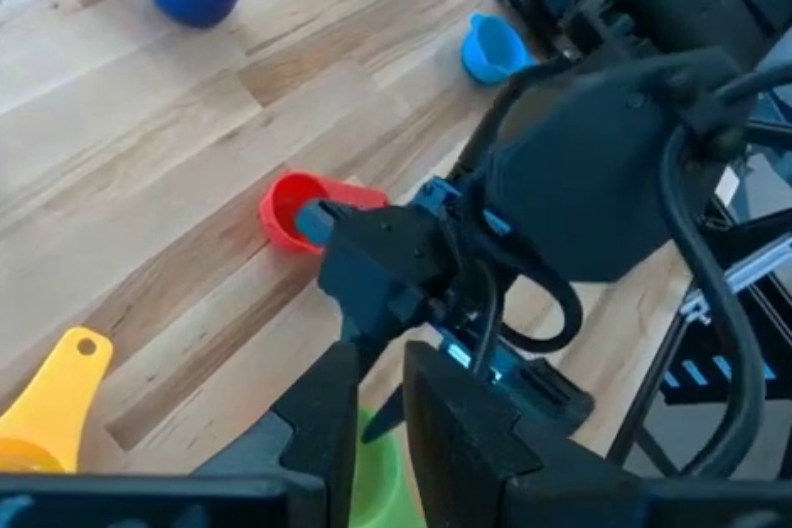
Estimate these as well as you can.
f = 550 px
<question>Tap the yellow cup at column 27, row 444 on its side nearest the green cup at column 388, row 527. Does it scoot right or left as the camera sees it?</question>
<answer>left</answer>
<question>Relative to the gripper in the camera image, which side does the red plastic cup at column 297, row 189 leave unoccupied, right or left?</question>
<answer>right</answer>
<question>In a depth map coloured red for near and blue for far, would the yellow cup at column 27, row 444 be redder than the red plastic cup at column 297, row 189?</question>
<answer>yes</answer>
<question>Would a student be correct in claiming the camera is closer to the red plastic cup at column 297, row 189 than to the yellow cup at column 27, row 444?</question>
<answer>no</answer>
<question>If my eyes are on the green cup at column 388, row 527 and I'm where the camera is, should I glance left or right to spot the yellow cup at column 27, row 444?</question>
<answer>left</answer>
